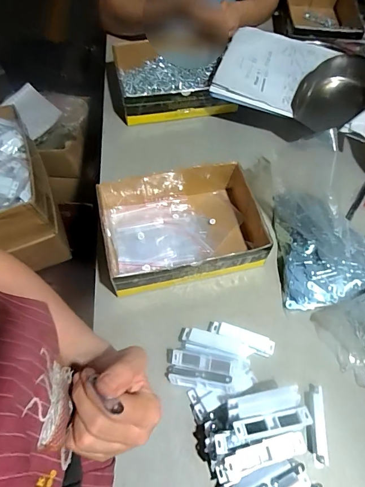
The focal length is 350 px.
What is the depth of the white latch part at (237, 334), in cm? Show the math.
Edges: (208, 326), (274, 350)
Actual span ≈ 10.5 cm
Apparent span = √((274 − 208)² + (350 − 326)²) = 70 px
Depth = focal length × actual span / apparent span = 350 × 10.5 / 70 = 52.5 cm
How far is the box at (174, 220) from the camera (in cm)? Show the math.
Edges: (102, 243), (261, 212)
Actual span ≈ 27.3 cm
Apparent span = √((261 − 102)² + (243 − 212)²) = 162 px
Depth = focal length × actual span / apparent span = 350 × 27.3 / 162 = 59.0 cm
